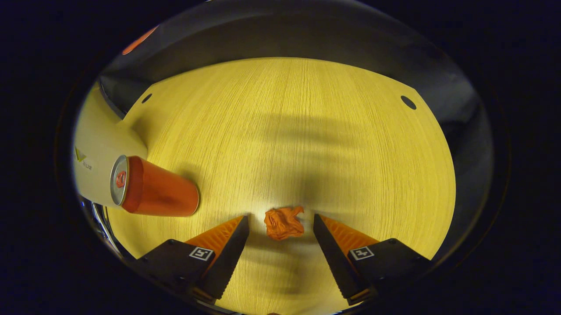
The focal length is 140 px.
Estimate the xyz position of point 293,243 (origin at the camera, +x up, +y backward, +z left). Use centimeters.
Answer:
(-10.8, -13.4, -1.3)

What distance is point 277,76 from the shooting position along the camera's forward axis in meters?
0.246

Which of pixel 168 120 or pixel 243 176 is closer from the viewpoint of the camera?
pixel 243 176

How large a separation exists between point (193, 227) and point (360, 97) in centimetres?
37.6

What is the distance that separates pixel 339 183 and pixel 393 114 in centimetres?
21.2

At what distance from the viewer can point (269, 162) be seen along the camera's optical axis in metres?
0.173

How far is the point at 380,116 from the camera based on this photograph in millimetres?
197

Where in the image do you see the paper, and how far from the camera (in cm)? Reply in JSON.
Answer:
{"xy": [284, 223], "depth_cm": 13.7}

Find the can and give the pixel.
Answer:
(157,188)

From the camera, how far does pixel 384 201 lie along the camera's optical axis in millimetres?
145

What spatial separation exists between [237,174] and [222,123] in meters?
0.103

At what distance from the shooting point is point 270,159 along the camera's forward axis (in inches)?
6.85

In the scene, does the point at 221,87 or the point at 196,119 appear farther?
the point at 221,87

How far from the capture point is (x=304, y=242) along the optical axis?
0.441 ft

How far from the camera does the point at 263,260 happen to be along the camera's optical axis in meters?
0.126

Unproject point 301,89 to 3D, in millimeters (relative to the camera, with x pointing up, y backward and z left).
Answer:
(152, -225, -35)

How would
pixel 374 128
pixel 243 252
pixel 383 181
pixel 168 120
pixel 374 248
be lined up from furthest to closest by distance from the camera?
pixel 168 120 → pixel 374 128 → pixel 383 181 → pixel 243 252 → pixel 374 248

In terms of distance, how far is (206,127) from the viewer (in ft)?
0.655

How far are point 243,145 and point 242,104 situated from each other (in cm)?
9.6
